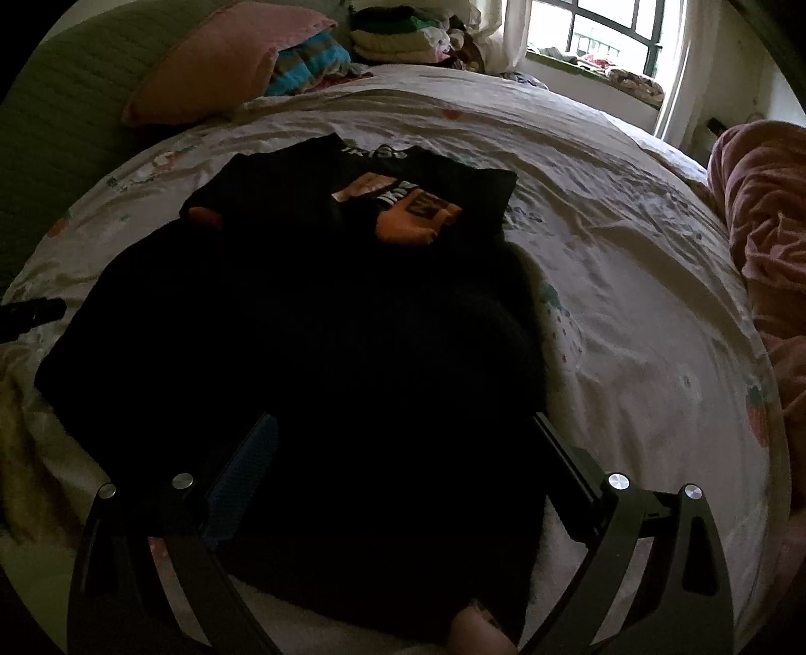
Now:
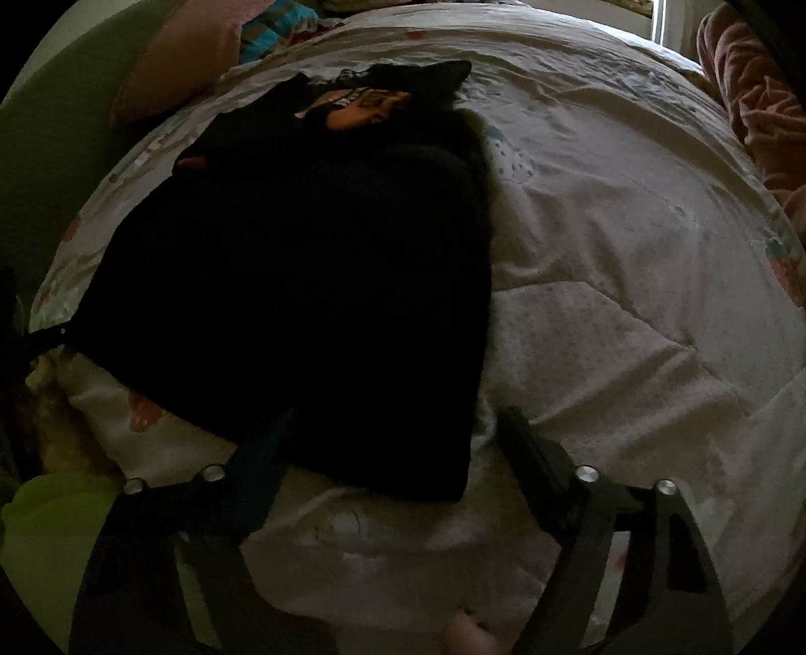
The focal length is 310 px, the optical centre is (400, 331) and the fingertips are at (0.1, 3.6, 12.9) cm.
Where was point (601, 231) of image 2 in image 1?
[630, 421]
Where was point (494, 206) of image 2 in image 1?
[552, 398]
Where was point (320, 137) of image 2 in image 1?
[361, 237]
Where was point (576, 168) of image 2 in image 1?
[614, 342]
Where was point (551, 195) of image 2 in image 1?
[599, 385]
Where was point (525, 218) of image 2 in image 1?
[577, 413]
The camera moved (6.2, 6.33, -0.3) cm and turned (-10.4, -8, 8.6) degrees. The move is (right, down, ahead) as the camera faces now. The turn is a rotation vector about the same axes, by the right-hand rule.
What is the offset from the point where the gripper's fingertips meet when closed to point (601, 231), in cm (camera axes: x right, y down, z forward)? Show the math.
In image 1: (630, 421)
Lens distortion: too large to triangulate
Depth ~ 14.1 cm
Right of the camera ~ 11.3 cm
Down from the camera ~ -5.7 cm
Offset = (right, down, depth) - fingertips = (11.3, -5.7, 14.1) - (0.1, 3.6, 12.9) = (11.2, -9.3, 1.2) cm
If I closed now, would that point be between the fingertips? no
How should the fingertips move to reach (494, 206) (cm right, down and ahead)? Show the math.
In image 1: (552, 398)
Lens distortion: too large to triangulate
Depth ~ 15.7 cm
Right of the camera ~ 5.2 cm
Down from the camera ~ -6.9 cm
Offset = (right, down, depth) - fingertips = (5.2, -6.9, 15.7) - (0.1, 3.6, 12.9) = (5.1, -10.5, 2.8) cm
If I closed now, would that point be between the fingertips? no
